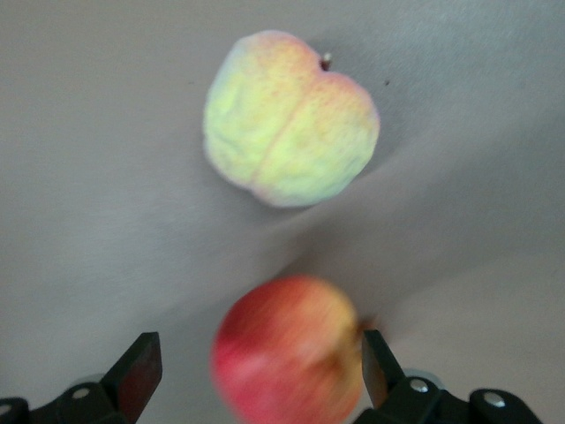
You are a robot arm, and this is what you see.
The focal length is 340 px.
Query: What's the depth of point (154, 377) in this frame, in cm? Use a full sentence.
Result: The camera sees point (154, 377) at a depth of 14.2 centimeters.
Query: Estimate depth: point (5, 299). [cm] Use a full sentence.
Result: The range from the camera to point (5, 299) is 22.7 centimeters.
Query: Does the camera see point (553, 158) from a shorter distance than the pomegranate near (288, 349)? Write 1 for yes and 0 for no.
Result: 0
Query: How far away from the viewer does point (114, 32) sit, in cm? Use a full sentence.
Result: Relative to the camera, point (114, 32) sits at a depth of 19.4 centimeters.
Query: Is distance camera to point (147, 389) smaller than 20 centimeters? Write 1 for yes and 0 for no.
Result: 1
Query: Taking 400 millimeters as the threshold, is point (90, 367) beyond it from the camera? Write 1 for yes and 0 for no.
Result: 0
